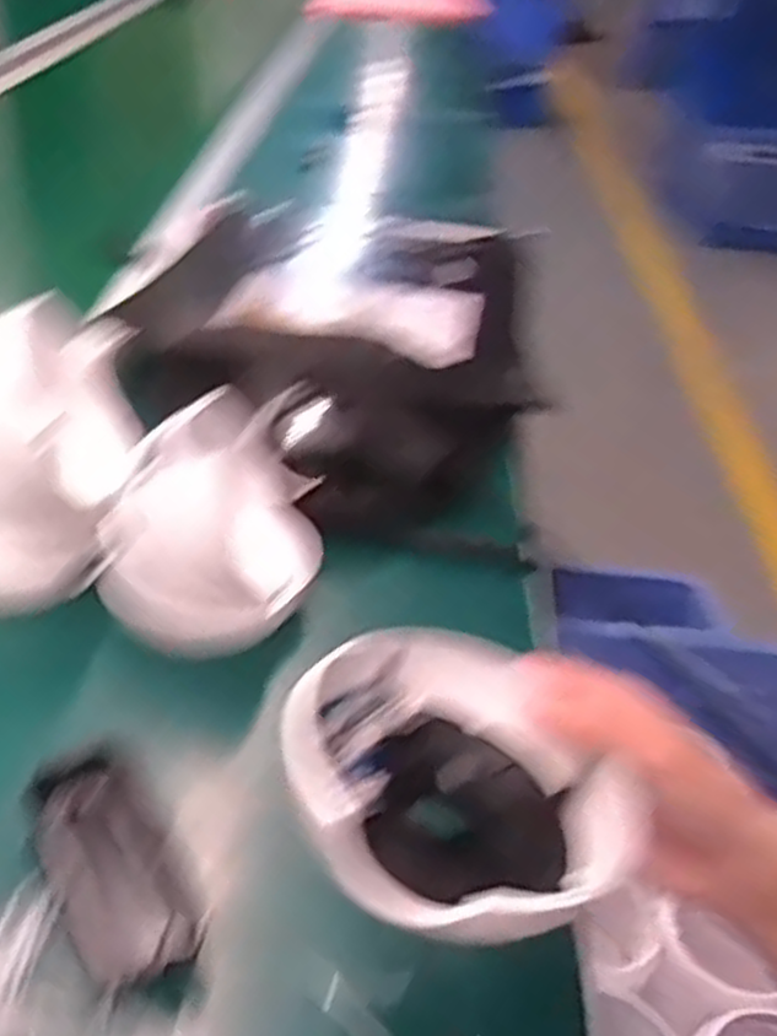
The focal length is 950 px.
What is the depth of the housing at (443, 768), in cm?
32.9
